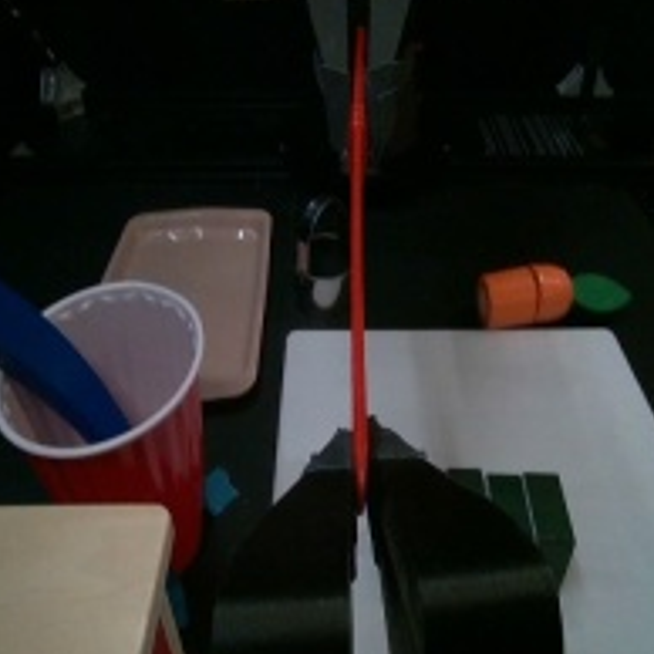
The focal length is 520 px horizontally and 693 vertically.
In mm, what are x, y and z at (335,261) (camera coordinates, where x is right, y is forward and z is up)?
(7, 423, 40)

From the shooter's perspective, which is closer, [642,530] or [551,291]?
[642,530]

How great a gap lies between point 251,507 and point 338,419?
0.243 ft

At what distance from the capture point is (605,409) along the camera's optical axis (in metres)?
0.337

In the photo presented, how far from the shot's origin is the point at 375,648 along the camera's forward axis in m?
0.244

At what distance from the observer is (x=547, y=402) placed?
1.125 feet

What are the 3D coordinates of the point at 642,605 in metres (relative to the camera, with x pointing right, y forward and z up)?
(0.159, 0.249, -0.105)

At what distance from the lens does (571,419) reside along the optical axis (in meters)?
0.332

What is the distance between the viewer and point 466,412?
34.3 centimetres

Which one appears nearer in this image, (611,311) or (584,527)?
(584,527)

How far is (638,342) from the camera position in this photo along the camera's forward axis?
386 millimetres

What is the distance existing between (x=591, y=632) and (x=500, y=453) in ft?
0.314

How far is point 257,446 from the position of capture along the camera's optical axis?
33.1 cm

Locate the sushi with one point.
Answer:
[544,517]

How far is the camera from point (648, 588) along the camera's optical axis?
255 mm

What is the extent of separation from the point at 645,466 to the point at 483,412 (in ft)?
0.325
